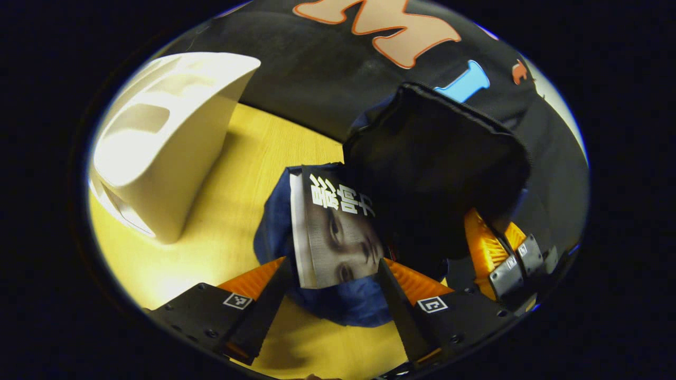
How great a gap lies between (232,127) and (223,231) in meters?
0.26

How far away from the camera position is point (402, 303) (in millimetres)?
72

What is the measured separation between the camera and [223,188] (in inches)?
8.89

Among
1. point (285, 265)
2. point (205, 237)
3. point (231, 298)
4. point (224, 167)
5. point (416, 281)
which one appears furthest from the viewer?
point (224, 167)

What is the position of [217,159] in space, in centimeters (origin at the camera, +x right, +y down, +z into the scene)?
(-21.4, -6.8, 23.9)

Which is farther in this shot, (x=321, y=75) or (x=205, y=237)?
(x=321, y=75)

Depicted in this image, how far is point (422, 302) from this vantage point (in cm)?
6.1

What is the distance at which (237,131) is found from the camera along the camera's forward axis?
0.979ft

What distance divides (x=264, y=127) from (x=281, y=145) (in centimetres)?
7.3

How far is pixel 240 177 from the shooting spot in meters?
0.26

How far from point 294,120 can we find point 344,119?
0.14 m

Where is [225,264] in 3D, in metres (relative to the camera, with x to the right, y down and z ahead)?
(-0.152, 0.109, 0.171)

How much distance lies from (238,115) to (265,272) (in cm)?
40.4

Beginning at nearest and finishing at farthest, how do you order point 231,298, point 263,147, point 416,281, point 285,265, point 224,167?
point 231,298, point 416,281, point 285,265, point 224,167, point 263,147

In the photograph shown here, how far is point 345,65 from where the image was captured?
283 mm

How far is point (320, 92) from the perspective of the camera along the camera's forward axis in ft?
1.15

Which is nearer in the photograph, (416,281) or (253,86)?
(416,281)

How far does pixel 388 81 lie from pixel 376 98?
6.7cm

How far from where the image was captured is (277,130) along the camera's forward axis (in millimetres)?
382

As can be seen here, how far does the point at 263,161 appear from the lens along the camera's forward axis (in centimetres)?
30.9

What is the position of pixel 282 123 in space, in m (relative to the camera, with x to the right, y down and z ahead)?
(-0.151, -0.215, 0.407)

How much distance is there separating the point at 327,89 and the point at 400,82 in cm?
19.0

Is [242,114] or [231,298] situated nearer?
[231,298]
